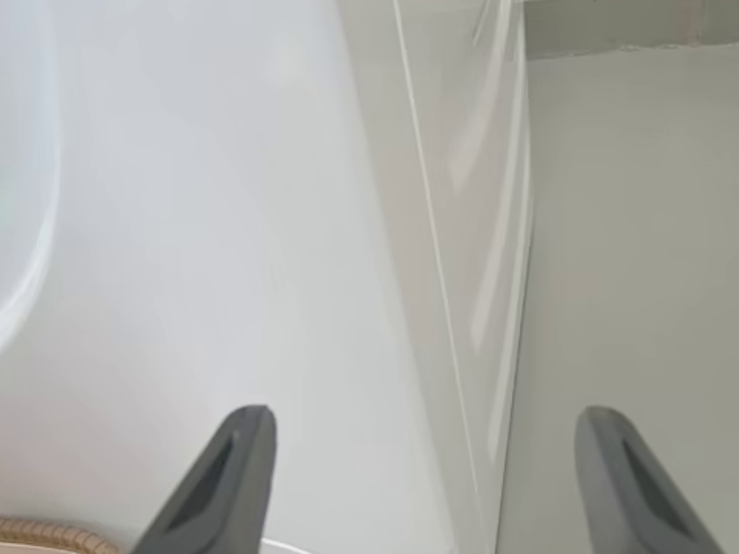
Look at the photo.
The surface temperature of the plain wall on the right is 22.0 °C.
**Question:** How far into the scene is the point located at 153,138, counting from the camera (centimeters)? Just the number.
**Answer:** 19.8

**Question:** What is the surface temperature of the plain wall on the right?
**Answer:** The wall's surface temperature is 22.0 °C.

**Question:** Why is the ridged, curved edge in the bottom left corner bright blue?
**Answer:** It isn't blue; it's brown

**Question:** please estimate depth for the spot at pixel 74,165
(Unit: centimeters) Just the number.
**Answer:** 21.1

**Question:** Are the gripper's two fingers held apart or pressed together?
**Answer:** Held apart

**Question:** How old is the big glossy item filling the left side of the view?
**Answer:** I can't tell its age from a photo.

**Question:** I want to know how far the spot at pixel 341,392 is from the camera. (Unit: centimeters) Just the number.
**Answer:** 25.2

